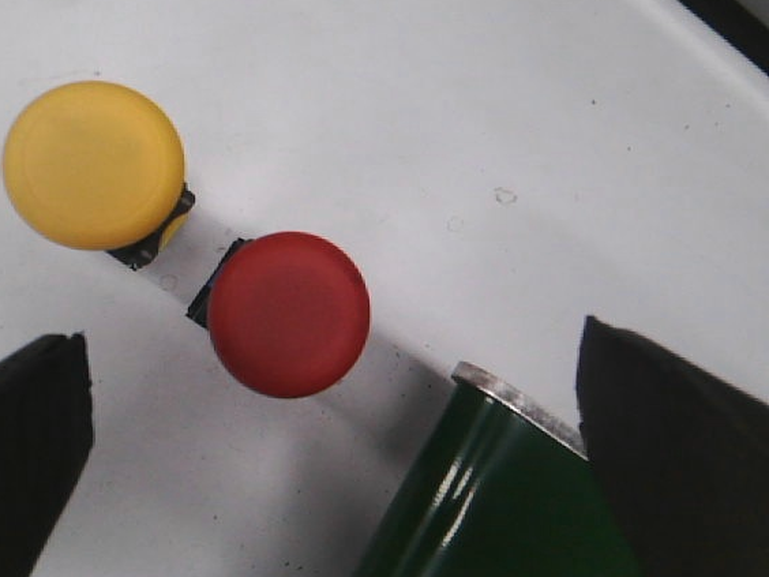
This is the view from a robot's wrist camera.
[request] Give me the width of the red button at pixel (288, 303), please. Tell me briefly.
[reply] Something like 3.8 centimeters.
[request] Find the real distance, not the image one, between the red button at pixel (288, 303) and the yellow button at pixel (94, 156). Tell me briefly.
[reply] roughly 5.5 centimeters
